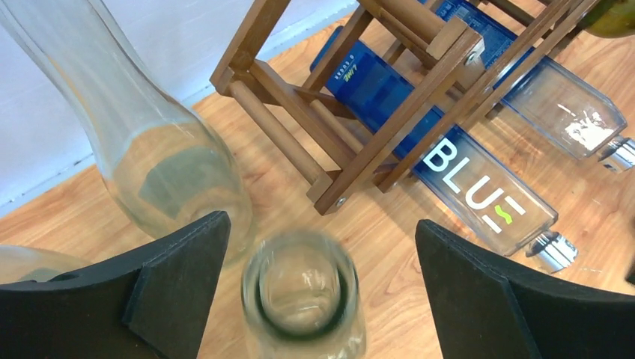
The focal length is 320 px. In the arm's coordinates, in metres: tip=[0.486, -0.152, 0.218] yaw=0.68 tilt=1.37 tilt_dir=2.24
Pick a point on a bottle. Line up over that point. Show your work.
Bottle: at (302, 312)
Spot straight below the gripper: (318, 296)
Offset right in the picture ≈ -0.014 m
Offset up in the picture ≈ -0.016 m
Picture right, in the arm's axes = (cos(yaw), sin(yaw)) = (cos(0.68), sin(0.68)) = (0.778, 0.629)
Picture up, in the arm's axes = (-sin(yaw), cos(yaw)) = (-0.629, 0.778)
Move = offset right * picture right + offset up * picture up = -0.014 * (0.778, 0.629) + (-0.016) * (-0.629, 0.778) = (-0.001, -0.021) m
Goal = tip + move = (0.486, -0.152) + (-0.001, -0.021) = (0.485, -0.173) m
Length of the move = sqrt((-0.001)^2 + (-0.021)^2) = 0.021 m
Lined up before moving (within 0.02 m)? 0.021 >= 0.02, so no
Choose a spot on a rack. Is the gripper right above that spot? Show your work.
Rack: at (444, 43)
Spot straight below the gripper: (318, 296)
Offset right in the picture ≈ 0.057 m
Offset up in the picture ≈ 0.077 m
Picture right, in the arm's axes = (cos(yaw), sin(yaw)) = (cos(0.68), sin(0.68)) = (0.778, 0.629)
Picture up, in the arm's axes = (-sin(yaw), cos(yaw)) = (-0.629, 0.778)
Move = offset right * picture right + offset up * picture up = 0.057 * (0.778, 0.629) + 0.077 * (-0.629, 0.778) = (-0.004, 0.096) m
Goal = tip + move = (0.486, -0.152) + (-0.004, 0.096) = (0.482, -0.056) m
Length of the move = sqrt((-0.004)^2 + 0.096^2) = 0.096 m
Lined up (within 0.02 m)? 0.096 >= 0.02, so no
